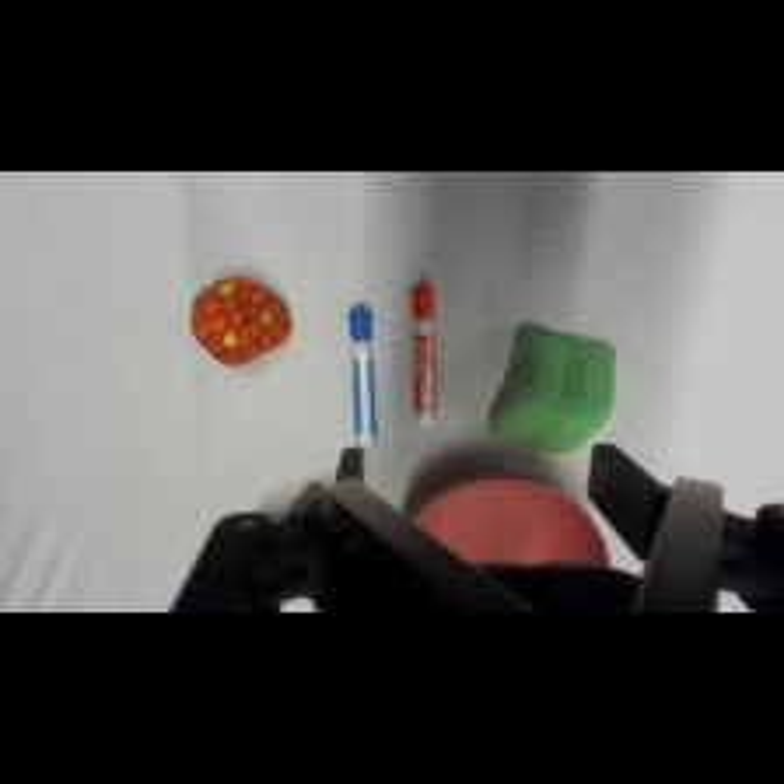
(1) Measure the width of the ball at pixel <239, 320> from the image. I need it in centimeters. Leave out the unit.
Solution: 6.9
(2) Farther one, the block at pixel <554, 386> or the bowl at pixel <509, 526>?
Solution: bowl
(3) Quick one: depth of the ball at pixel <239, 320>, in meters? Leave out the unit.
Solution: 0.319
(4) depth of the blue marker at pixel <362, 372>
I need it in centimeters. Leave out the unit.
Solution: 36.2
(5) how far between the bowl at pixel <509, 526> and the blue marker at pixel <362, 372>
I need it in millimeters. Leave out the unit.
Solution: 201
